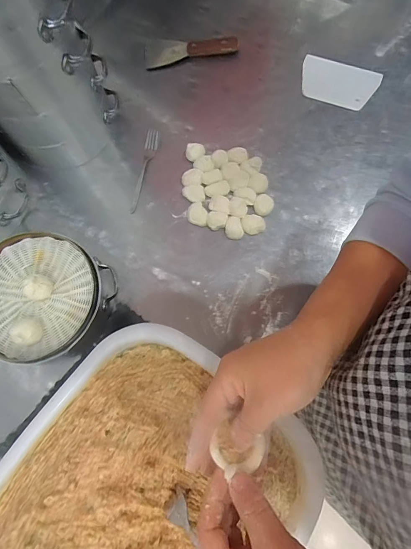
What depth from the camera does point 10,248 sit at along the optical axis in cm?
49.4

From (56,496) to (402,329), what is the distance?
13.65 inches

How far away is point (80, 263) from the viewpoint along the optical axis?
0.49 metres

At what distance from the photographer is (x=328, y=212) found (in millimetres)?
561

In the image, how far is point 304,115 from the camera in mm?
616

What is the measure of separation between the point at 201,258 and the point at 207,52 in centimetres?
43.9

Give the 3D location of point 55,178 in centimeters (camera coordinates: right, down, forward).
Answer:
(-27.7, -17.8, 60.0)

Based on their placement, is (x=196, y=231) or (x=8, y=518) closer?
(x=8, y=518)

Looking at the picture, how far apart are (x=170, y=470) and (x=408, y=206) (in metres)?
0.34

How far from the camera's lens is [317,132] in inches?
23.93

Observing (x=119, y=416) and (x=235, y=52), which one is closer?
(x=119, y=416)

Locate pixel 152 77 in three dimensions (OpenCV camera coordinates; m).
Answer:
(-0.105, -0.393, 0.649)

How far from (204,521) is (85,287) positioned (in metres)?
0.35

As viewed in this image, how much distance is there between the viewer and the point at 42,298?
471 mm

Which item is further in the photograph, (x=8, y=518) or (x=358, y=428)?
(x=8, y=518)

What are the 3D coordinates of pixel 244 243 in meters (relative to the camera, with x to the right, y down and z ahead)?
(0.066, -0.053, 0.549)

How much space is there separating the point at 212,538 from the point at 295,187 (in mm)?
513

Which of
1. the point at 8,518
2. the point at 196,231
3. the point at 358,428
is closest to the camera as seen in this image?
the point at 358,428

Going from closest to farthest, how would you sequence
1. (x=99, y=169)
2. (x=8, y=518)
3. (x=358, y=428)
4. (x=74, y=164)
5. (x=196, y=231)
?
(x=358, y=428)
(x=8, y=518)
(x=196, y=231)
(x=74, y=164)
(x=99, y=169)

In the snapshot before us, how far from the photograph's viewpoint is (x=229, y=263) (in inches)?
21.35

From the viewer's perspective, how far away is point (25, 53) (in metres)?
0.44

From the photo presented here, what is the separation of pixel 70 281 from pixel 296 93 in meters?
0.55

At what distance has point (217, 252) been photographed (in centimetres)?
54.9
